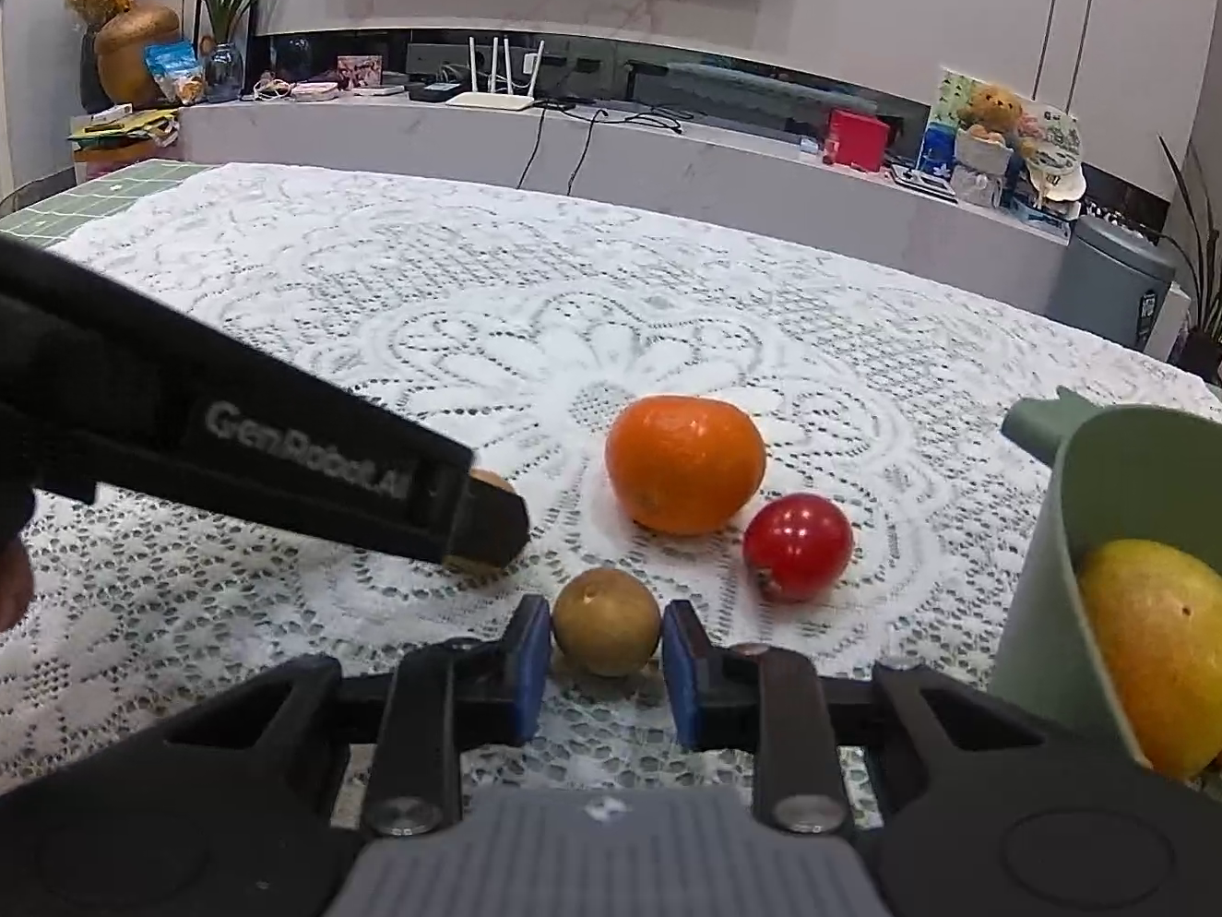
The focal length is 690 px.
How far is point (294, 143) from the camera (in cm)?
160.1
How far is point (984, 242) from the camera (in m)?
1.328
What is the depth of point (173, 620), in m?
0.159
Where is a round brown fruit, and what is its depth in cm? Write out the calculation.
Pixel: (606, 632)
Edge pixels: (606, 567), (606, 677)
Apparent size = 677 − 567 = 110 px
Real size ≈ 2.4 cm
Depth = focal length × real size ÷ apparent size = 690 × 2.4 ÷ 110 = 15.1 cm
